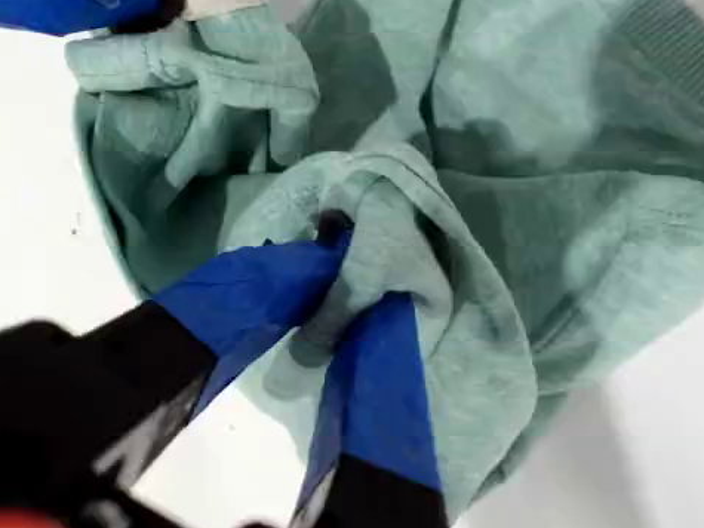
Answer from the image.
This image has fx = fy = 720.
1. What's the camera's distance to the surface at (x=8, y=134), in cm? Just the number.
35.9
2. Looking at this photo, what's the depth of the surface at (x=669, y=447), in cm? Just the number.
19.7
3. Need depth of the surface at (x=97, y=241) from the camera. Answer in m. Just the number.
0.326
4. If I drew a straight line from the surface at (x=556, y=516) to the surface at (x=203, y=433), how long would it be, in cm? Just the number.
15.1
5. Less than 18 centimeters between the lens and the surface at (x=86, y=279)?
No
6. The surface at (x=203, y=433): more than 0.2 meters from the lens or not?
Yes
